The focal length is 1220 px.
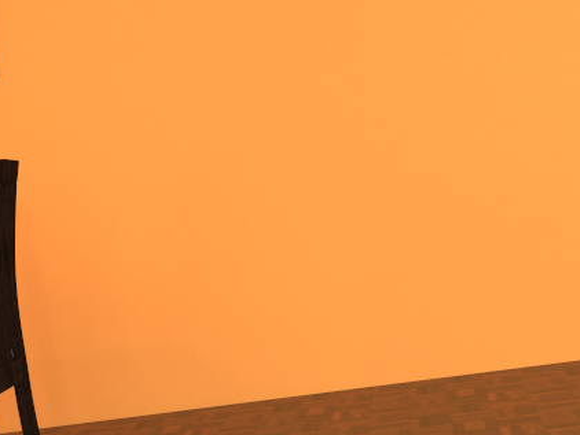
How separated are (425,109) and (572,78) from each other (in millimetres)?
433

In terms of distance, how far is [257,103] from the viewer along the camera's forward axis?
3712 millimetres

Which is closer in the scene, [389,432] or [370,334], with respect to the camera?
[389,432]

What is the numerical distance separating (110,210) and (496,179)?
1.18 meters

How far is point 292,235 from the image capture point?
372 centimetres

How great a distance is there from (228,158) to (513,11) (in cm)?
95

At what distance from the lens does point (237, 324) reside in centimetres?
375

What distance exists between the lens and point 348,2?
12.1 ft

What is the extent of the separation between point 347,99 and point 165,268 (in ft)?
2.50

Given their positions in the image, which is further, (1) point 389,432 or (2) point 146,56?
(2) point 146,56

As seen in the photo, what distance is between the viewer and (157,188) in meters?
3.75

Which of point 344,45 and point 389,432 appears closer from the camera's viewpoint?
point 389,432

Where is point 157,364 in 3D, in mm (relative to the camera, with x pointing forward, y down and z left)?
(3780, 457, 413)

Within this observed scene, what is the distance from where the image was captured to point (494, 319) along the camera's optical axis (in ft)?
12.1

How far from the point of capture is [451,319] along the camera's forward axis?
3.69 metres

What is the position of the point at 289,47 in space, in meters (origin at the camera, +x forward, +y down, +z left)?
(3.70, -0.52, 0.00)

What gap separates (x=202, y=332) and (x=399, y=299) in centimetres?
61

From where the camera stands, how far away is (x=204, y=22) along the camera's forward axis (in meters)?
3.72

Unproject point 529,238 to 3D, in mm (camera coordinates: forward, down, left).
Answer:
(3662, 60, -707)

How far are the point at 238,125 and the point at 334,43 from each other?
38 centimetres

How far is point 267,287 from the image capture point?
3.74 m
